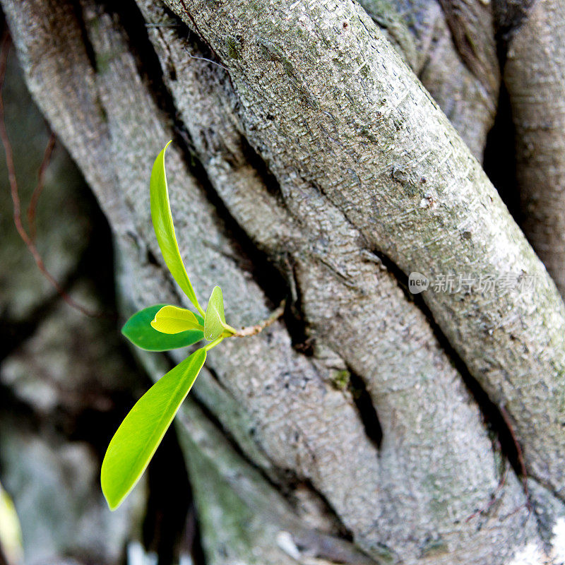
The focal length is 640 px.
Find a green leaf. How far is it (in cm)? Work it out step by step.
Pixel: (168, 227)
Edges: (157, 157), (202, 313)
Span in the image = √((202 - 157)² + (313 - 157)²) = 162 px
Actual span ≈ 6.0 cm
Distance from the camera = focal length × actual span / span in the image = 640 × 6.0 / 162 = 23.7 cm
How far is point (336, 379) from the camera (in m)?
0.296
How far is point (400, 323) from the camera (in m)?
0.283
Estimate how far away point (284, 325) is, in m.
0.291
